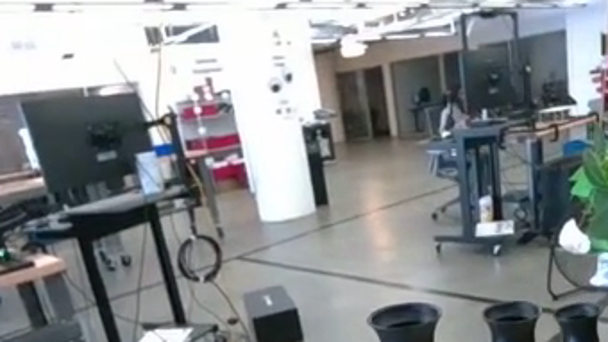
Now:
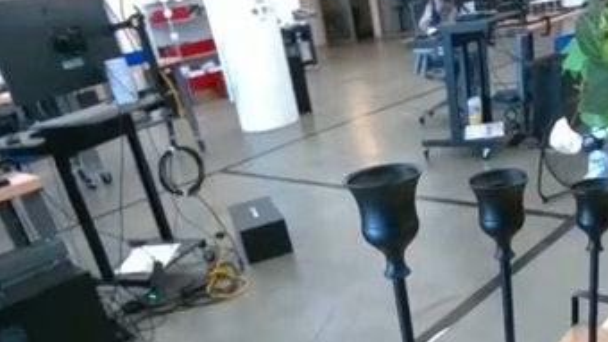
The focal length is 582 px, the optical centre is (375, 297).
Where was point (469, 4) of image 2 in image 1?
[482, 112]
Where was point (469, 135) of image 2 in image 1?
[480, 232]
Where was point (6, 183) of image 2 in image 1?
[31, 265]
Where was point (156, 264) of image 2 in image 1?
out of view
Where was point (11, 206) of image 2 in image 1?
[33, 286]
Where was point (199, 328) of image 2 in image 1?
out of view
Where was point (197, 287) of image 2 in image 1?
out of view
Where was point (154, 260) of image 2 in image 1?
out of view
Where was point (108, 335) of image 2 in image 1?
out of view
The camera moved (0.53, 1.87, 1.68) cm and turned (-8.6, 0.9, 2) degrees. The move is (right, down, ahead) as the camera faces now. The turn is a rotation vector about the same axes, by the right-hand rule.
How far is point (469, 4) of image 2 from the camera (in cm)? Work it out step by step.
Same point in image 1: (482, 112)
Lens distortion: small
With the camera's turn undone = (482, 112) rotated by (8.6, -0.9, -2) degrees = (470, 7)
Parallax in y = 7 − 4 = 3 px, too small to triangulate
Depth ≈ 385.6 cm
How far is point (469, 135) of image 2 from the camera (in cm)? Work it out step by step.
Same point in image 1: (480, 232)
Lens distortion: small
With the camera's turn undone = (480, 232) rotated by (8.6, -0.9, -2) degrees = (470, 138)
Parallax in y = 138 − 135 = 3 px, too small to triangulate
Depth ≈ 411.3 cm
